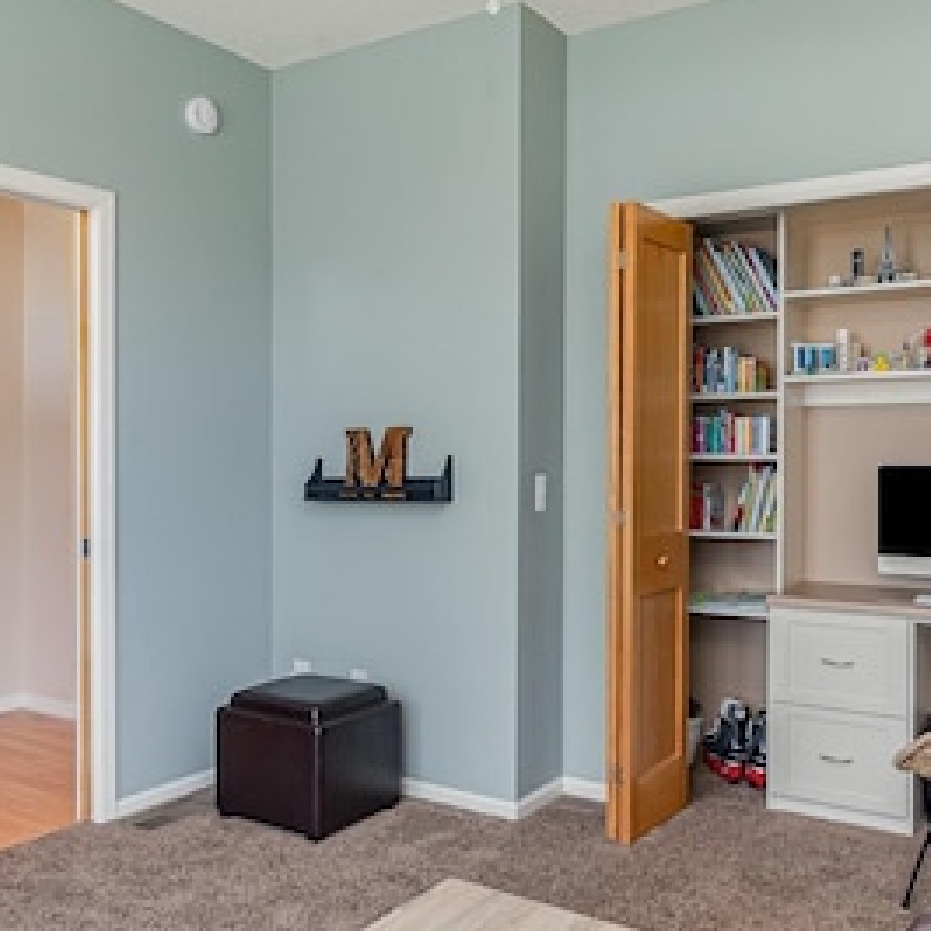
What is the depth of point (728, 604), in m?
4.023
